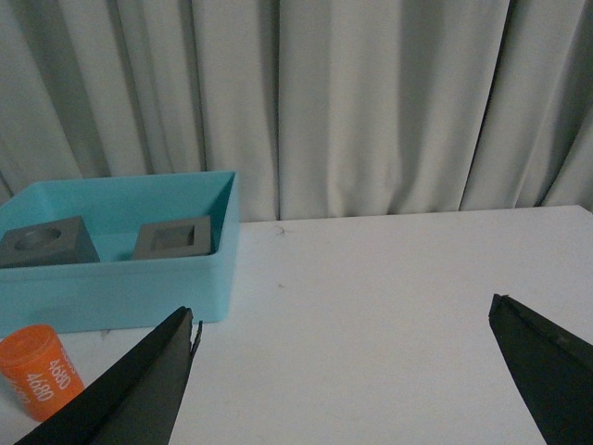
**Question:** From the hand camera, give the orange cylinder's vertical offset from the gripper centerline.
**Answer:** down: 194 mm

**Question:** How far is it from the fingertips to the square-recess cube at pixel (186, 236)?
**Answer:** 394 mm

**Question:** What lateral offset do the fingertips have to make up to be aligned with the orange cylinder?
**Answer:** left: 230 mm

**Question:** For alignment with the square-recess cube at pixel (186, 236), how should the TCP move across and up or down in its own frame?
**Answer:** left: 148 mm, down: 175 mm

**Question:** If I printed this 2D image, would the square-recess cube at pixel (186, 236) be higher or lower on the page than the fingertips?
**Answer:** higher

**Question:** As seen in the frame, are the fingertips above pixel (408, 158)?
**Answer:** no

